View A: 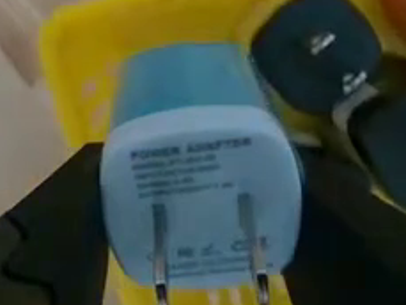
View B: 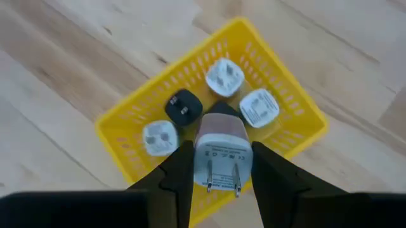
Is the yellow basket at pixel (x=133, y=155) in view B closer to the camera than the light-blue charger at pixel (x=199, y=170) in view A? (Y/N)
N
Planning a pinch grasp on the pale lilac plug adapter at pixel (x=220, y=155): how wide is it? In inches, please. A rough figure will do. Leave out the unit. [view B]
1
